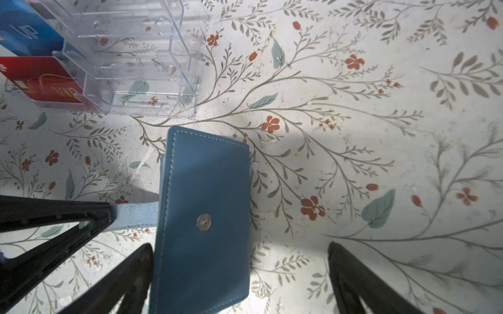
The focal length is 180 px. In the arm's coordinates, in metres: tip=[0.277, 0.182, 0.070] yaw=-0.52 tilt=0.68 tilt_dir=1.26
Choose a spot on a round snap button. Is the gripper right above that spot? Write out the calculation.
Round snap button: pixel (203, 222)
Going straight down, the gripper lands at: (252, 230)
Offset right in the image ~ -0.024 m
Offset up in the image ~ 0.013 m
Image right, in the arm's axes = (cos(yaw), sin(yaw)) = (cos(-0.52), sin(-0.52)) = (0.868, -0.497)
Image up, in the arm's axes = (-sin(yaw), cos(yaw)) = (0.497, 0.868)
Move = offset right * image right + offset up * image up = -0.024 * (0.868, -0.497) + 0.013 * (0.497, 0.868) = (-0.014, 0.023) m
Goal = tip + move = (0.277, 0.182) + (-0.014, 0.023) = (0.263, 0.205) m
Distance to move = sqrt((-0.014)**2 + 0.023**2) = 0.027 m
Lined up (within 0.02 m)? 0.027 >= 0.02, so no
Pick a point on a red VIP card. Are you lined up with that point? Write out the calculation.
Red VIP card: pixel (40, 78)
Going straight down, the gripper lands at: (252, 230)
Offset right in the image ~ -0.203 m
Offset up in the image ~ 0.134 m
Image right, in the arm's axes = (cos(yaw), sin(yaw)) = (cos(-0.52), sin(-0.52)) = (0.868, -0.497)
Image up, in the arm's axes = (-sin(yaw), cos(yaw)) = (0.497, 0.868)
Move = offset right * image right + offset up * image up = -0.203 * (0.868, -0.497) + 0.134 * (0.497, 0.868) = (-0.110, 0.217) m
Goal = tip + move = (0.277, 0.182) + (-0.110, 0.217) = (0.167, 0.399) m
Distance to move = sqrt((-0.110)**2 + 0.217**2) = 0.243 m
Lined up (within 0.02 m)? 0.243 >= 0.02, so no
